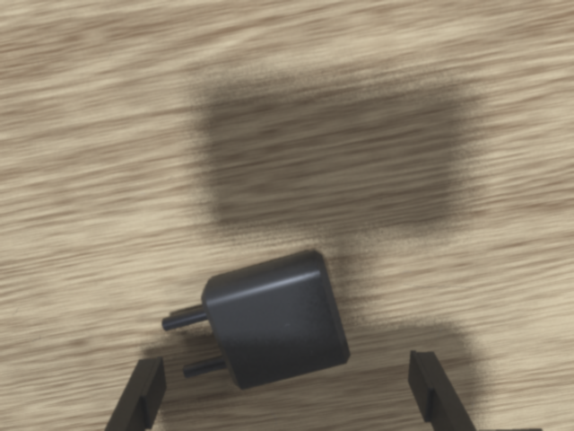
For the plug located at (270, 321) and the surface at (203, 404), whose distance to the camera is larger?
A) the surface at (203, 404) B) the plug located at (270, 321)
A
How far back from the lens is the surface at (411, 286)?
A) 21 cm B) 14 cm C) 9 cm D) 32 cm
B
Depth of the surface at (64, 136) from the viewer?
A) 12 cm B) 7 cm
A
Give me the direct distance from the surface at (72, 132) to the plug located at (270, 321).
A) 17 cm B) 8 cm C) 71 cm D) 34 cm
B
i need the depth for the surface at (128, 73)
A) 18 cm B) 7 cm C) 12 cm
C
